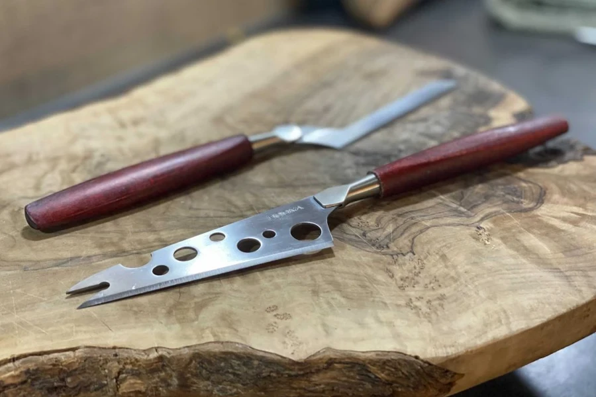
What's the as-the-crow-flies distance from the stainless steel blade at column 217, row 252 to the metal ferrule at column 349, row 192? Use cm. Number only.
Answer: 6.3
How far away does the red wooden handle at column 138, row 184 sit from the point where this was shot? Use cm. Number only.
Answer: 36.0
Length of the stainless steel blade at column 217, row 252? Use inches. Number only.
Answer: 4.3
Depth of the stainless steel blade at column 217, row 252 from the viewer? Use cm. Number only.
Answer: 32.8
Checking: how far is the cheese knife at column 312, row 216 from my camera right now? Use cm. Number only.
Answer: 34.4
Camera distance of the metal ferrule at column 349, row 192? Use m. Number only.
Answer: 0.353
